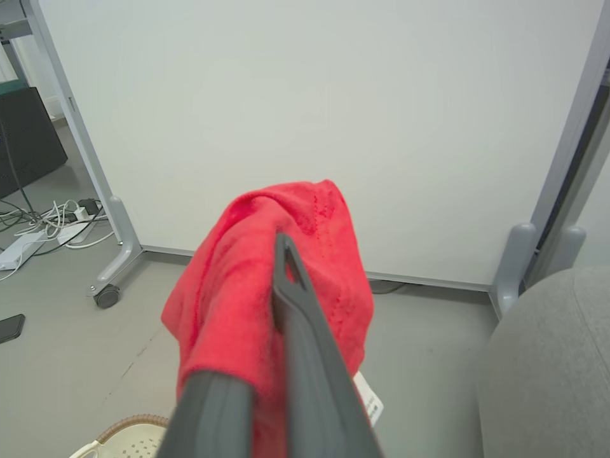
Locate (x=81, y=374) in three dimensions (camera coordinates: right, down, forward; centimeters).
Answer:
(-48.3, 31.8, 61.8)

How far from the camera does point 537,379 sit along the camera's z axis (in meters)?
0.320

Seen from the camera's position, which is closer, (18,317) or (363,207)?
(363,207)

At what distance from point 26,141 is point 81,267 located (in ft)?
3.909

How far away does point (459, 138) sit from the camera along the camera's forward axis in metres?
0.544

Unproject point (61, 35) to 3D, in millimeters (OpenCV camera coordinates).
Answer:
(-504, -402, 575)

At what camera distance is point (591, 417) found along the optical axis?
251mm

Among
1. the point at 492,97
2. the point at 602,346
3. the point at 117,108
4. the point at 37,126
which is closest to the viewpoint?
the point at 602,346

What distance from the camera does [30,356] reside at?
25.86 inches

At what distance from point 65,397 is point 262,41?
0.790m

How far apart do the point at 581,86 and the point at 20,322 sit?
1.274 m

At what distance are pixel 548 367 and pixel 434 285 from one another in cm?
42.4

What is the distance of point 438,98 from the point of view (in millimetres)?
516

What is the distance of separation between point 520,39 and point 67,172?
2111 mm

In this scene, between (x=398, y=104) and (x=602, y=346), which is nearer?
(x=602, y=346)

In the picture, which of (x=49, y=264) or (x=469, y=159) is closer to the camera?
(x=469, y=159)

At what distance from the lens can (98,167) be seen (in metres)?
0.754

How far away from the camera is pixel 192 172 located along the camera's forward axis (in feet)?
2.282

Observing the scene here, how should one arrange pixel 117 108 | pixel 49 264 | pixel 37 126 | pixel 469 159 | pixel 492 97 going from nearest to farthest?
pixel 492 97, pixel 469 159, pixel 117 108, pixel 49 264, pixel 37 126

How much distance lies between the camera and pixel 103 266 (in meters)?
0.931

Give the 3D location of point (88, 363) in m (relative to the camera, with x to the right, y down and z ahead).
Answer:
(-0.486, 0.304, 0.643)

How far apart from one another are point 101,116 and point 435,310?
89.0cm

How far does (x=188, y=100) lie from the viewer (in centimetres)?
60.0
